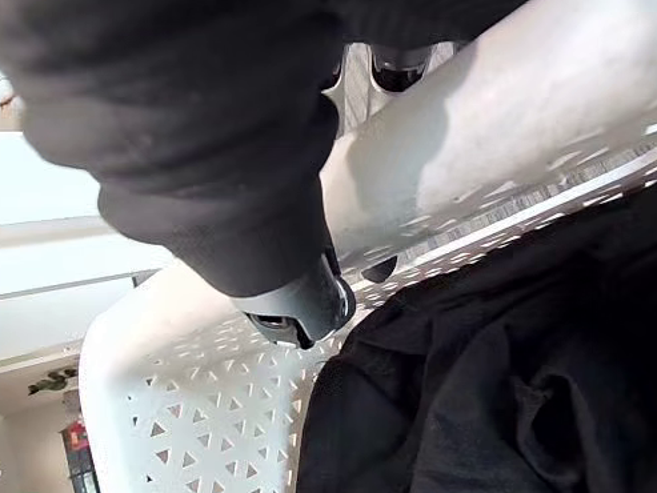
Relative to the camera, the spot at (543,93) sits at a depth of 7 cm.
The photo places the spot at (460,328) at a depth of 17 cm.
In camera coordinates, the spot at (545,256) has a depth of 15 cm.
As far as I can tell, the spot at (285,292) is 8 cm from the camera.
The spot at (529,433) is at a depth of 12 cm.
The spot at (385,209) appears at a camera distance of 9 cm.
